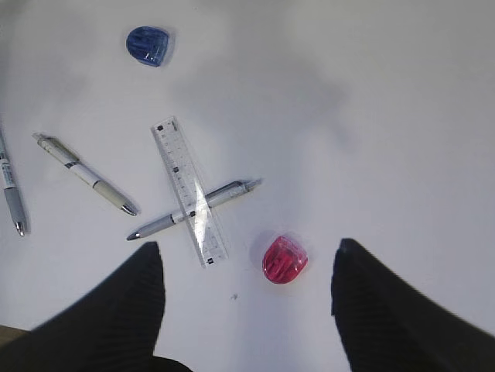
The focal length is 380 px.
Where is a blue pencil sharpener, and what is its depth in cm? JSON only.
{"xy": [147, 43], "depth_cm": 39.8}
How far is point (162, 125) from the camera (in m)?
0.406
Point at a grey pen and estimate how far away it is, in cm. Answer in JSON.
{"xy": [236, 189], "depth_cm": 38.1}
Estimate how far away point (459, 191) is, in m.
0.354
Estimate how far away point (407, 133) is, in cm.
36.5
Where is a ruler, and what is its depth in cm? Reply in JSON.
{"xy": [202, 225], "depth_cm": 39.0}
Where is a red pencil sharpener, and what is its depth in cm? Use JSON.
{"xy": [286, 259], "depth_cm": 36.3}
